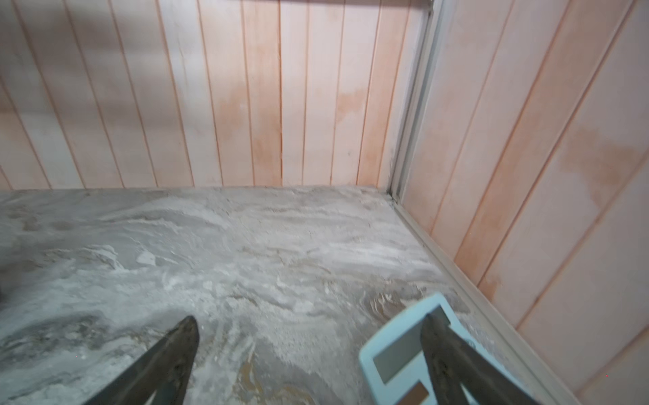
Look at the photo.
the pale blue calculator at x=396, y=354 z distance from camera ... 19.8 centimeters
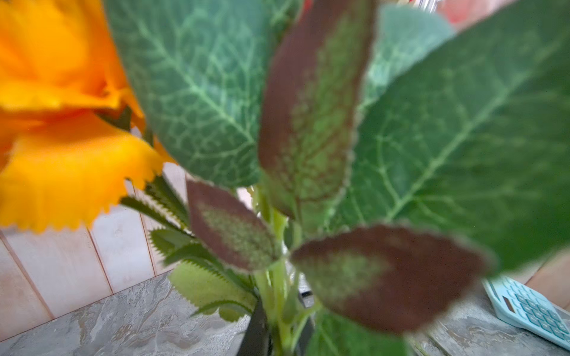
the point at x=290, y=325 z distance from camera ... 7.2 centimeters
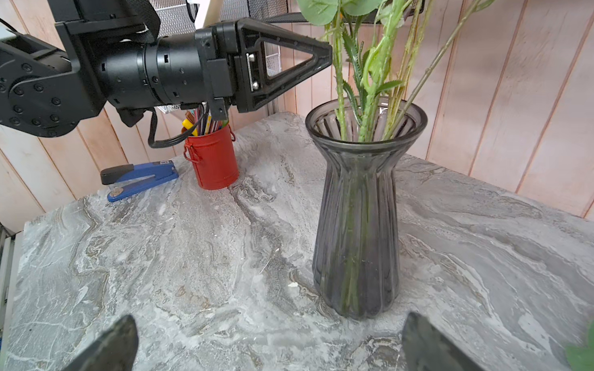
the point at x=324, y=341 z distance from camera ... 31.1 centimeters
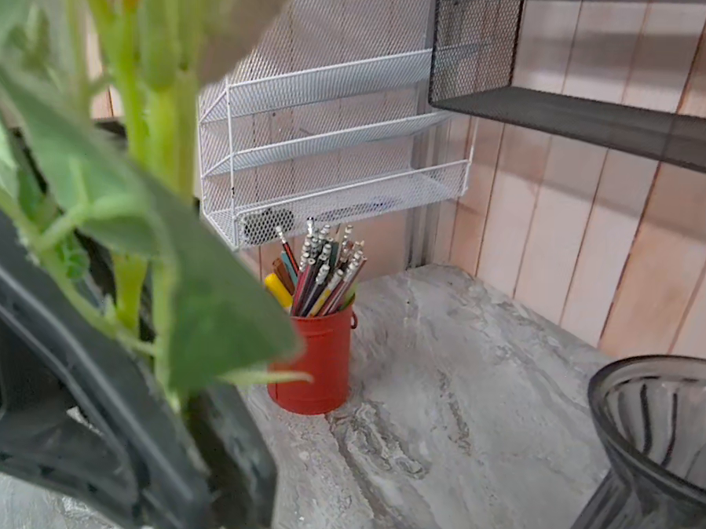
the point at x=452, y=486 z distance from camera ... 51.2 centimeters
